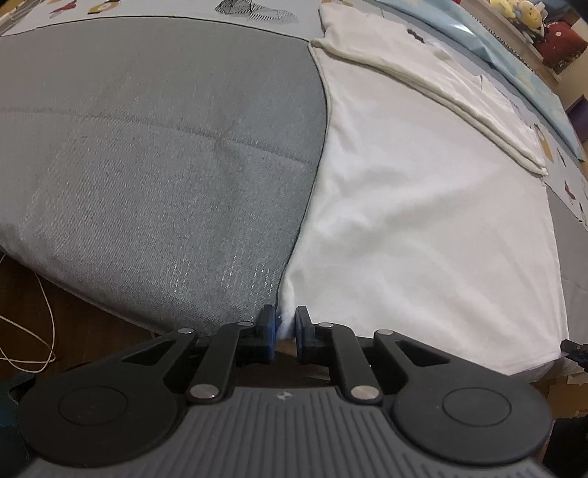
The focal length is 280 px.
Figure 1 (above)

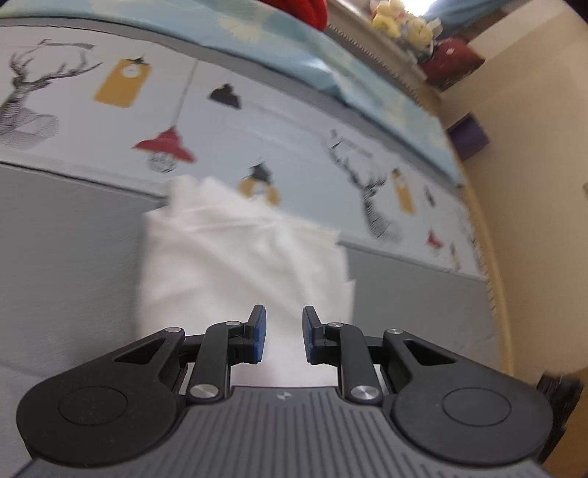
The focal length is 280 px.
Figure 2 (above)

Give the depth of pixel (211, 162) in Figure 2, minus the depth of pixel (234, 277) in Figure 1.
15.7 centimeters.
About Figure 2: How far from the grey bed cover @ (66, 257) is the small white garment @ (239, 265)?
17.1 centimeters.
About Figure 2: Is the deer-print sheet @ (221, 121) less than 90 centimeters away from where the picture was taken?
Yep.
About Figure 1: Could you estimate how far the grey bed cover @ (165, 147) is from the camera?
19.2 centimeters.
